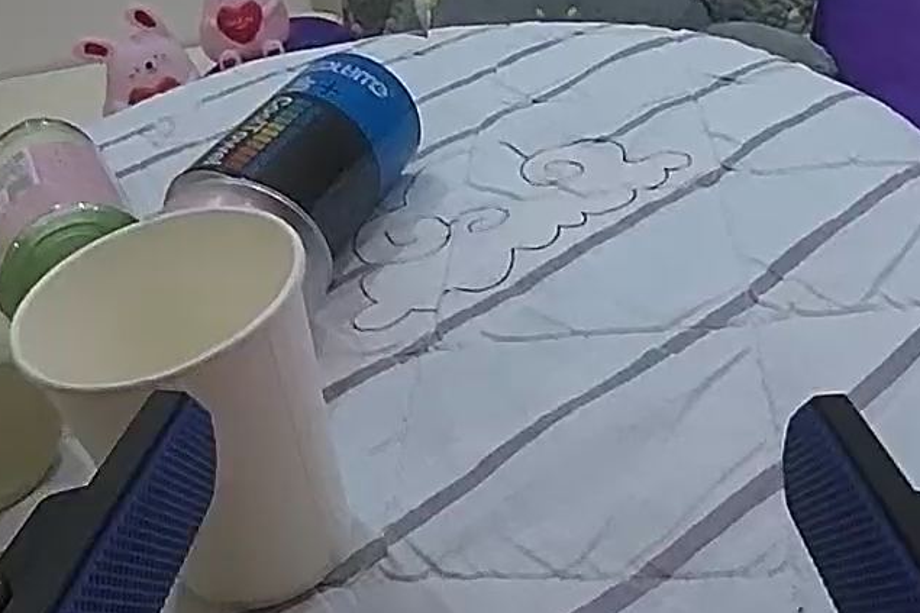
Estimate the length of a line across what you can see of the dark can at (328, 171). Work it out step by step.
Actual span ≈ 6.4 cm
Endpoints: (248, 117), (379, 205)
Apparent span = sqrt((379 - 248)^2 + (205 - 117)^2) = 158 px
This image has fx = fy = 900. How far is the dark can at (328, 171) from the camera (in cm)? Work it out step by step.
Depth = focal length * actual span / apparent span = 900 * 6.4 / 158 = 36.5 cm
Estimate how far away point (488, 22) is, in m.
1.017
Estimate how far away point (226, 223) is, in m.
0.217
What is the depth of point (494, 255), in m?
0.338
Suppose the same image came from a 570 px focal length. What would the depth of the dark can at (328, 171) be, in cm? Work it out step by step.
Depth = focal length * actual span / apparent span = 570 * 6.4 / 158 = 23.1 cm
